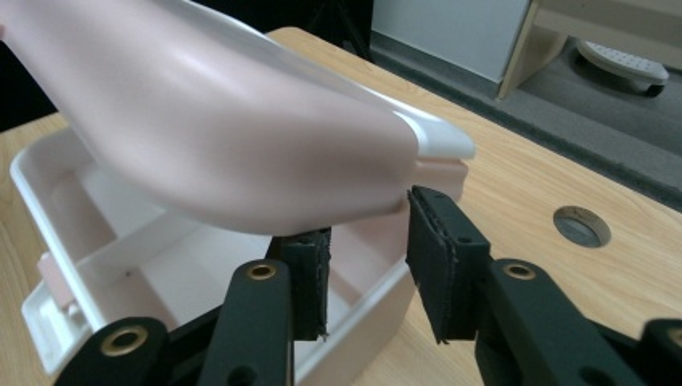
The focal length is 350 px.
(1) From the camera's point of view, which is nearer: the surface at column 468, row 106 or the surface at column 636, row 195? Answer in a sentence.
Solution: From the camera's viewpoint, the closer of the surface at column 468, row 106 and the surface at column 636, row 195 is the surface at column 636, row 195.
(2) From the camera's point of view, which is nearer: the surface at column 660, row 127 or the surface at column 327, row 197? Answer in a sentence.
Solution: From the camera's viewpoint, the closer of the surface at column 660, row 127 and the surface at column 327, row 197 is the surface at column 327, row 197.
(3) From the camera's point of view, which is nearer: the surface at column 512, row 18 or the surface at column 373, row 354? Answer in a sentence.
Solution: From the camera's viewpoint, the closer of the surface at column 512, row 18 and the surface at column 373, row 354 is the surface at column 373, row 354.
